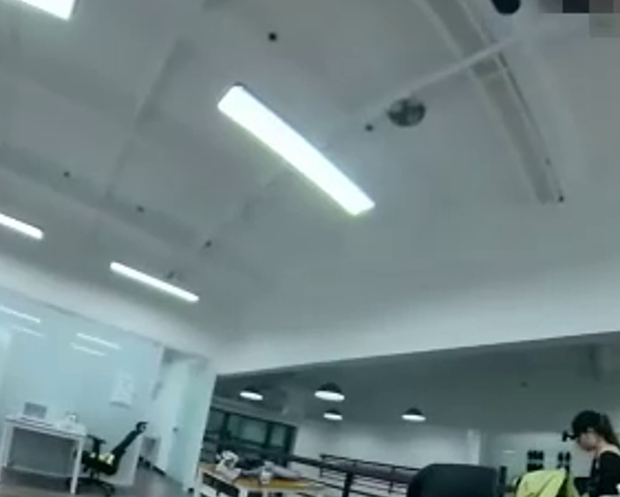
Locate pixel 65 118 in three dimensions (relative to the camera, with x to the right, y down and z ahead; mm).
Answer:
(-2519, -1544, 3227)

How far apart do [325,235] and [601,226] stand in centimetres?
280.3

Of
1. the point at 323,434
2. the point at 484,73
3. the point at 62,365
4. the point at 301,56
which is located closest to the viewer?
the point at 484,73

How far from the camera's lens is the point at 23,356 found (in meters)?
3.58

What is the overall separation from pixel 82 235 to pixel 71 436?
3.06m

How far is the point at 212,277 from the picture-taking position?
549.5 cm

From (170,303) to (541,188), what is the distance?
5.29m

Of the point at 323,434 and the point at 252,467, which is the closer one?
the point at 252,467

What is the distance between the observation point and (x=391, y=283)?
3.46 m

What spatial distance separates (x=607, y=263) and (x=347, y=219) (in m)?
2.53

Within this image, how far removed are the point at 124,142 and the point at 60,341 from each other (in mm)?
2888

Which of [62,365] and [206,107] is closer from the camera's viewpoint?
[206,107]

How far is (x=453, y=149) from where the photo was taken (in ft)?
9.14

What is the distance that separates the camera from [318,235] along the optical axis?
4.14m

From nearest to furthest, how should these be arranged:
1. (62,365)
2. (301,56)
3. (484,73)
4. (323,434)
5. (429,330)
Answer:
(484,73) < (301,56) < (429,330) < (62,365) < (323,434)

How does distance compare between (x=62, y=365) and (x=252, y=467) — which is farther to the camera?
(x=62, y=365)

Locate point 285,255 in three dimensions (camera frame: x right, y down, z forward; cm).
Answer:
(-32.8, 8.3, 463.3)

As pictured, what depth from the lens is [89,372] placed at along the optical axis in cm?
410.6

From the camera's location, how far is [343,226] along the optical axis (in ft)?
12.88

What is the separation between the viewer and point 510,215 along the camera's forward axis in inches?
112.76

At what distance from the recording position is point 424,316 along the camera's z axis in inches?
117.08

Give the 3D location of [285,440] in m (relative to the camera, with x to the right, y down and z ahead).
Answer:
(-0.385, 2.864, 4.444)

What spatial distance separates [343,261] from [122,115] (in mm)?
2876
